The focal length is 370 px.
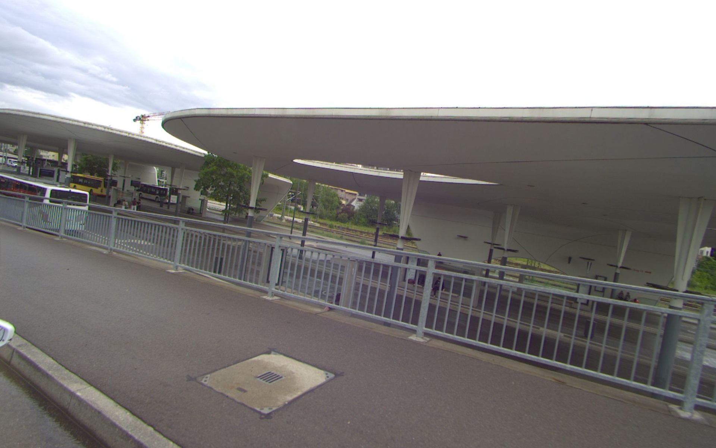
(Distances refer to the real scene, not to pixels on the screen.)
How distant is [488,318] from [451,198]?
847cm

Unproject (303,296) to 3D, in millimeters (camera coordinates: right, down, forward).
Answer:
(-2687, 2891, 17743)

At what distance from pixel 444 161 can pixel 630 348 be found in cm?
1645

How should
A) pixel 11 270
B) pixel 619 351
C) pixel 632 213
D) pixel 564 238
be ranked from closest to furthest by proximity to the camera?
pixel 11 270 < pixel 632 213 < pixel 619 351 < pixel 564 238

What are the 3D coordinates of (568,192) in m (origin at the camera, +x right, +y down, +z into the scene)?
(8.02, -1.52, 14.12)

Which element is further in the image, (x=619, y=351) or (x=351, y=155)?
(x=619, y=351)

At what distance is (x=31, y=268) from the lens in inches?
237

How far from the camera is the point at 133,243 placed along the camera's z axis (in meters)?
7.76

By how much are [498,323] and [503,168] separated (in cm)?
1216

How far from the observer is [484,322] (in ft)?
68.4

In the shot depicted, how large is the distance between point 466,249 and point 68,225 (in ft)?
135

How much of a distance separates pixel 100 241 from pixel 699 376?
23.9 meters

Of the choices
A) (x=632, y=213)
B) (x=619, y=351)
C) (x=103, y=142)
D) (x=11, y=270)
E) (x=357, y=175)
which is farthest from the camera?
(x=103, y=142)

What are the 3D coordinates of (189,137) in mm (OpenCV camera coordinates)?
(-9136, -4955, 19731)

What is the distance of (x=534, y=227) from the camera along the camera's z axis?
1605 inches

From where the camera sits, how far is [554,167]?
34.2 ft

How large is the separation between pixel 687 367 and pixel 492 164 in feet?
52.9

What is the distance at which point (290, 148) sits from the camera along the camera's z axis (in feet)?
51.2

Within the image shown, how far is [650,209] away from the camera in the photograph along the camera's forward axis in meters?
14.9

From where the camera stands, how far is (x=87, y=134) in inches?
1106

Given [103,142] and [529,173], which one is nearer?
[529,173]

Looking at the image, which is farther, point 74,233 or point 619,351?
point 619,351

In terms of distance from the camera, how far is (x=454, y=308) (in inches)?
894
